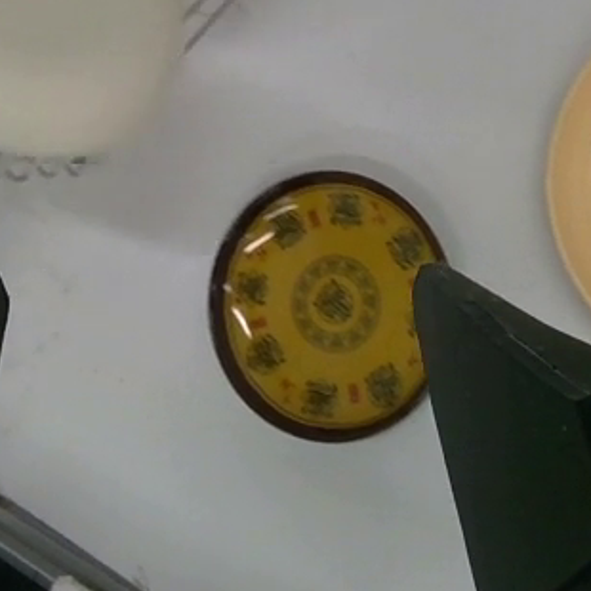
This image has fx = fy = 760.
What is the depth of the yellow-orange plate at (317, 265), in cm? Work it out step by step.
Physical span ≈ 15.2 cm
Opposite edges: (304, 438), (339, 171)
Apparent span = √((339 - 304)² + (438 - 171)²) = 269 px
Distance = focal length × physical span / apparent span = 760 × 15.2 / 269 = 42.9 cm
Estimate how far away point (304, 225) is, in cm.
44.9
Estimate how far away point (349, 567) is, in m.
0.415
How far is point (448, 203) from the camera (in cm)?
41.7
